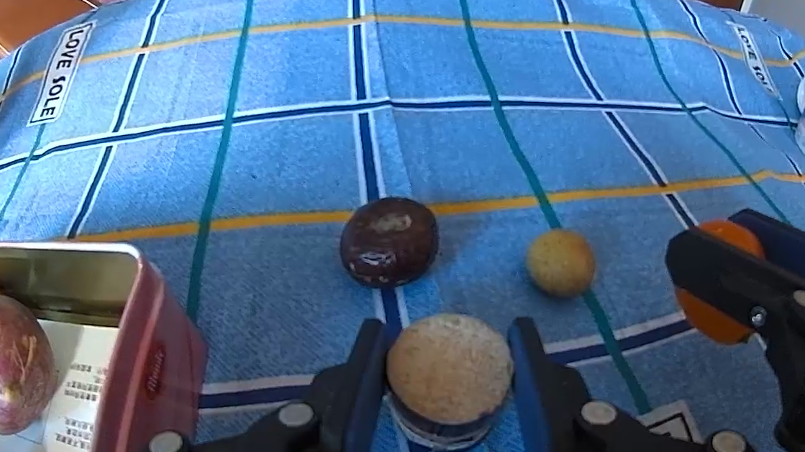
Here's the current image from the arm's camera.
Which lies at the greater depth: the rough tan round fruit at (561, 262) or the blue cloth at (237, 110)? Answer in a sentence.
Comparing the rough tan round fruit at (561, 262) with the blue cloth at (237, 110), the object at greater depth is the blue cloth.

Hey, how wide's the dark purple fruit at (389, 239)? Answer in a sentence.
The true width of the dark purple fruit at (389, 239) is 3.6 centimetres.

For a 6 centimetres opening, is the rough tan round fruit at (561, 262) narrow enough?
Yes

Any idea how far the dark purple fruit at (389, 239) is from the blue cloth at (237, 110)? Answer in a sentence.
The straight-line distance between the dark purple fruit at (389, 239) and the blue cloth at (237, 110) is 14.0 centimetres.

